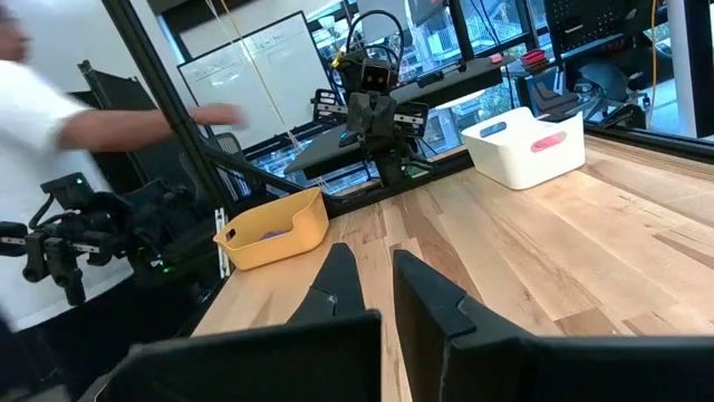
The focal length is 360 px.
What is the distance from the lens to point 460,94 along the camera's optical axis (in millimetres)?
1077

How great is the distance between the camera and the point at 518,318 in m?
0.327

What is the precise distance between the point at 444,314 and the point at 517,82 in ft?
9.013

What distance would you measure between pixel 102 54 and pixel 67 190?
272.3 centimetres

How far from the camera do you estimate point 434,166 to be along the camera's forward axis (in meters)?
0.769

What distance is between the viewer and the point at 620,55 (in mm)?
2614

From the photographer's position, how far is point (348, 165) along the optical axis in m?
1.190

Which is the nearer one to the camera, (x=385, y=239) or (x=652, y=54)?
(x=385, y=239)

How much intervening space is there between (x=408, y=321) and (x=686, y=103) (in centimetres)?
279.1

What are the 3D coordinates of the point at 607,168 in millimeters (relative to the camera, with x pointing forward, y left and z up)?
(523, -353, 48)

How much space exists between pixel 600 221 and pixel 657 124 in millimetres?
2802

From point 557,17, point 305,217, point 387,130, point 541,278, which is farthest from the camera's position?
point 557,17

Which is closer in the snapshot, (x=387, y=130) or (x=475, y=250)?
(x=475, y=250)

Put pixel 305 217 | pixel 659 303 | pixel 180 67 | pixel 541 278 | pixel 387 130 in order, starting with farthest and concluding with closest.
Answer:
pixel 180 67, pixel 305 217, pixel 387 130, pixel 541 278, pixel 659 303

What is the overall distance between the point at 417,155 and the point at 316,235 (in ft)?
0.953

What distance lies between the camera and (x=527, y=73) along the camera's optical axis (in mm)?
2326

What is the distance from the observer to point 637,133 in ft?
1.873

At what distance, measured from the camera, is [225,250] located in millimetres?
671

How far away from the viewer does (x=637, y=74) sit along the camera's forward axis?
260.0 cm

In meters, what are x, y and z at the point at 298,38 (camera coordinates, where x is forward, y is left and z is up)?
(3.135, 0.568, 1.411)

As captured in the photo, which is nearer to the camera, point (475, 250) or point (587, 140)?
point (475, 250)

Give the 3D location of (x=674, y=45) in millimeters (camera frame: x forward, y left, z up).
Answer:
(2006, -1730, 870)

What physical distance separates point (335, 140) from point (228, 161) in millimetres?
710
